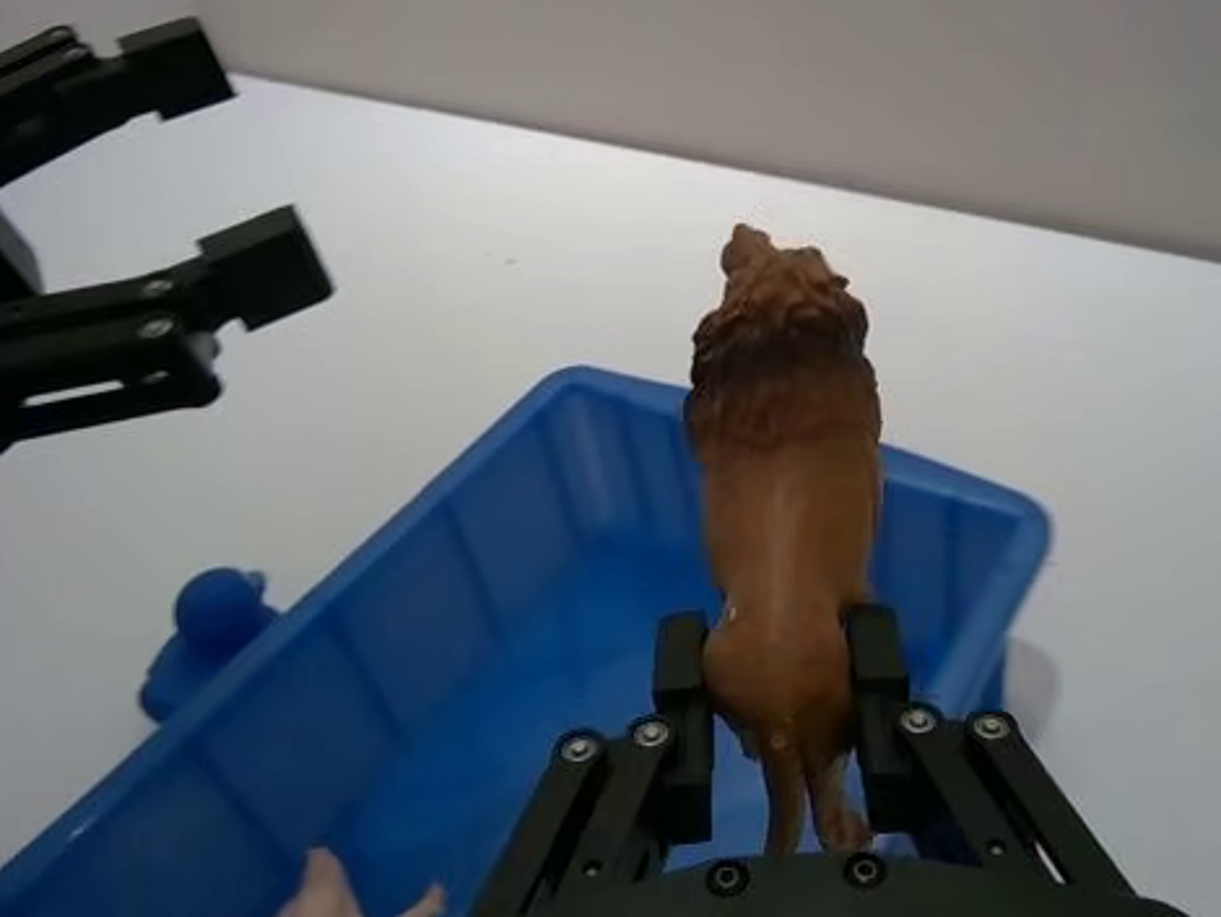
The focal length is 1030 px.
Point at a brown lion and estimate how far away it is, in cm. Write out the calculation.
Location: (780, 445)
Edges: (707, 539), (874, 539)
Apparent span = 874 − 707 = 167 px
True span ≈ 2.7 cm
Depth = focal length × true span / apparent span = 1030 × 2.7 / 167 = 16.7 cm
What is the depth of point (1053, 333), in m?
0.462
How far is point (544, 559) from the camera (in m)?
0.361
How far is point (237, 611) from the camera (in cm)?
33.7
